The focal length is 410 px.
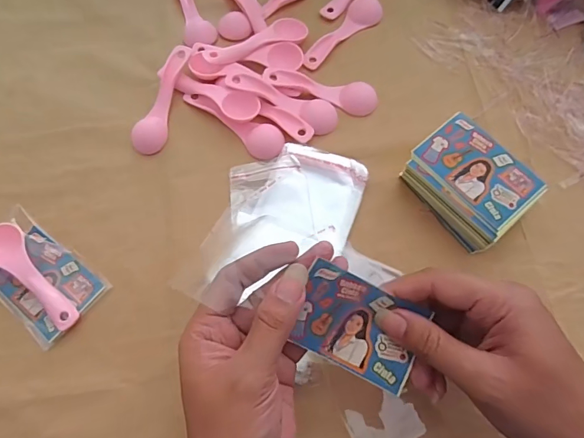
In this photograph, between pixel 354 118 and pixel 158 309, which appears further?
pixel 354 118

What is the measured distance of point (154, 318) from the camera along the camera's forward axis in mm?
337

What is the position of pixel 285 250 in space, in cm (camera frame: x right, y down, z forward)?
(-0.5, 2.0, 26.5)

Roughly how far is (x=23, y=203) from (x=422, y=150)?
1.159 feet

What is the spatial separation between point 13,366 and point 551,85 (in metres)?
0.538

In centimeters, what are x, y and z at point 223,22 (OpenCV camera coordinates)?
(-7.4, -21.2, 43.8)

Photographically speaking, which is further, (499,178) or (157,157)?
(157,157)

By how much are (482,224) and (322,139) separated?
0.156m

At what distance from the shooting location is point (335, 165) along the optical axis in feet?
1.211

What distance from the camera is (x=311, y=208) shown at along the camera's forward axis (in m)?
0.360

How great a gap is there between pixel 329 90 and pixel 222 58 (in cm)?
10.9

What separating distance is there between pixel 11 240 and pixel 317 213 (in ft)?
0.867

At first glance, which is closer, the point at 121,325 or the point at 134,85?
the point at 121,325

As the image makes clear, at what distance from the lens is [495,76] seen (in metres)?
0.415

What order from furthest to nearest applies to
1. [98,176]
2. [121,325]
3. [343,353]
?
[98,176], [121,325], [343,353]

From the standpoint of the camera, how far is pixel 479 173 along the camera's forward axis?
0.343m

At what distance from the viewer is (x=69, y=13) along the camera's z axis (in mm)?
452

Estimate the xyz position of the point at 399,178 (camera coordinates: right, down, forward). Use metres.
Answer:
(0.096, -0.036, 0.378)

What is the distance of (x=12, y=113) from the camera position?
16.02 inches

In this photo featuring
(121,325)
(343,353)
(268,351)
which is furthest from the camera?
(121,325)

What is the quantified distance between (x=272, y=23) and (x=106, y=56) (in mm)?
184

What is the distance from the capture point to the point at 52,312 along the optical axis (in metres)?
0.330

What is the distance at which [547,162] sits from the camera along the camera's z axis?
38.4 centimetres
